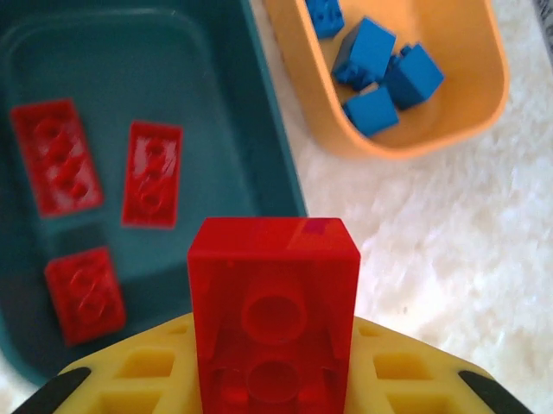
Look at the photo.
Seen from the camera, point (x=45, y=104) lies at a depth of 0.20 m.
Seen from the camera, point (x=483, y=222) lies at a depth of 0.33 m.
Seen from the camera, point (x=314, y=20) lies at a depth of 0.26 m.
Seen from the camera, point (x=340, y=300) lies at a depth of 0.06 m.
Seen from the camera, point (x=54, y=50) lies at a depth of 0.22 m.
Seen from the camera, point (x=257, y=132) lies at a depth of 0.23 m.
